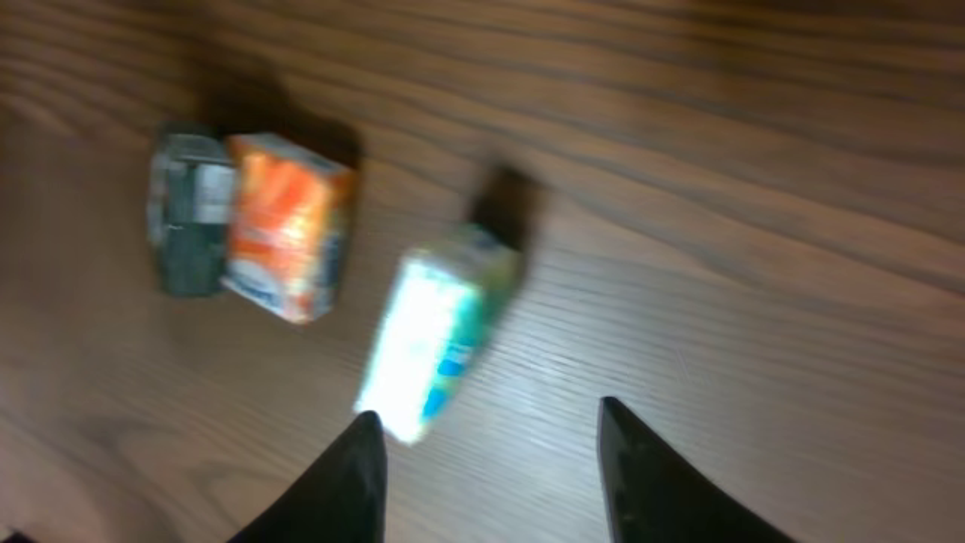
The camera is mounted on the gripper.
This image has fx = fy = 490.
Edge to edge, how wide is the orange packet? approximately 5 cm
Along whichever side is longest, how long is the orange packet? approximately 8 cm
